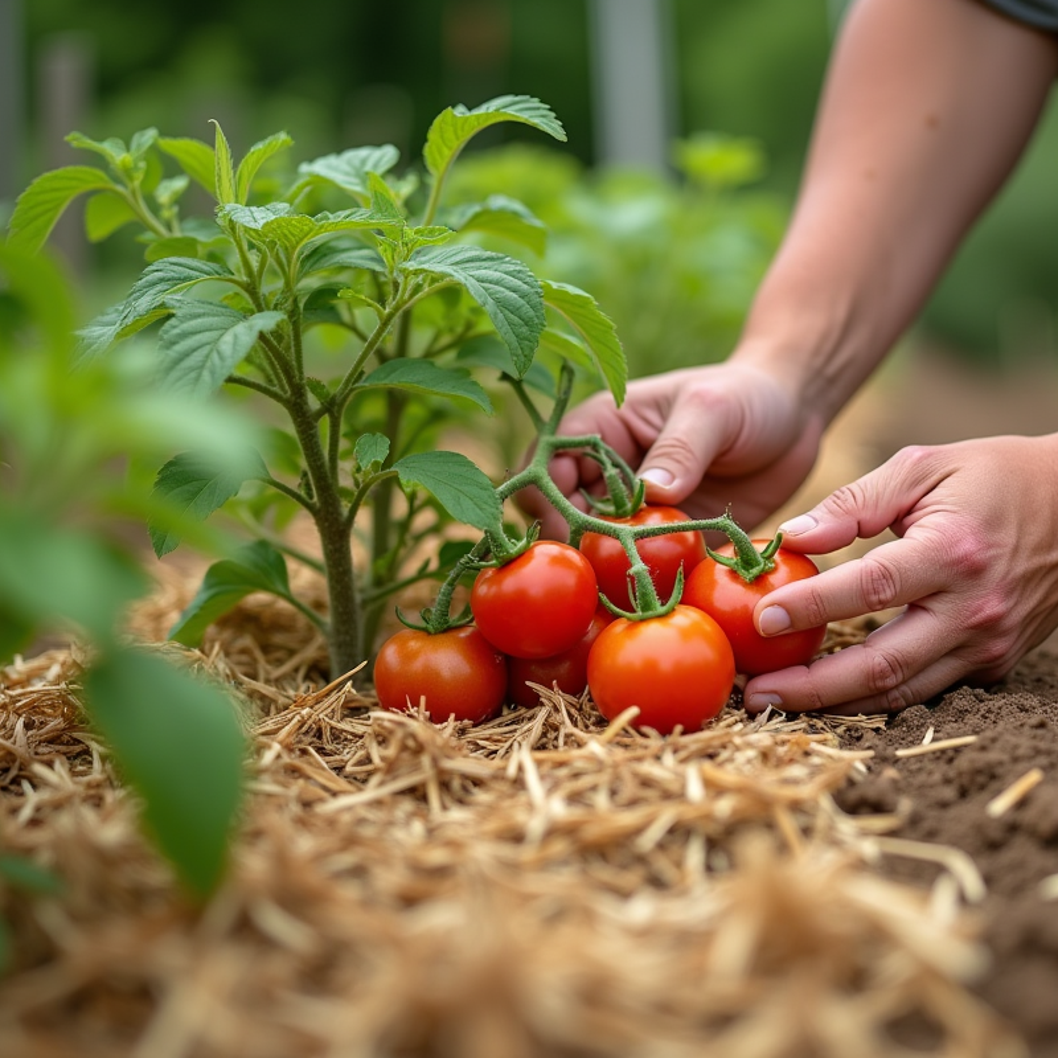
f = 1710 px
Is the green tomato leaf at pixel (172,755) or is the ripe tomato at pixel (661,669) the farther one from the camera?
the ripe tomato
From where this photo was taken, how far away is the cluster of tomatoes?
about 675mm
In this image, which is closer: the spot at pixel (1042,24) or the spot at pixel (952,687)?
the spot at pixel (952,687)
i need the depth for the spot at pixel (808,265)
about 923mm
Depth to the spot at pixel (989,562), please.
about 704mm
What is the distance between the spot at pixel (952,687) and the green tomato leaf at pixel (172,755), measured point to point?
about 352mm
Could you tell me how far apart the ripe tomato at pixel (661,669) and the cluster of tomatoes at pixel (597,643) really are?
about 35mm
